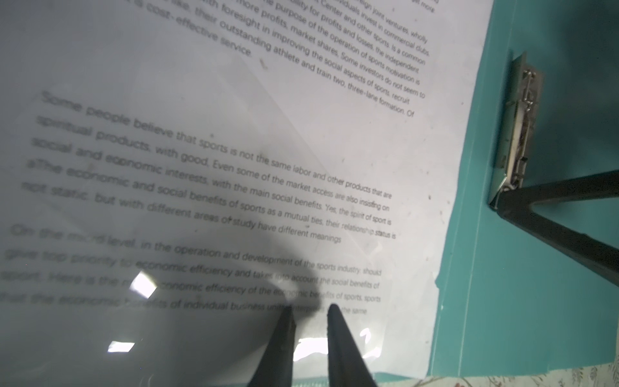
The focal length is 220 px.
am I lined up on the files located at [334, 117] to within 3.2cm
No
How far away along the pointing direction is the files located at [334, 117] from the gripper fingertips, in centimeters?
4.7cm
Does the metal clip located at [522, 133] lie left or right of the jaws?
Right
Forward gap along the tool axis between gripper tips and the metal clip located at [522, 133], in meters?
0.085m
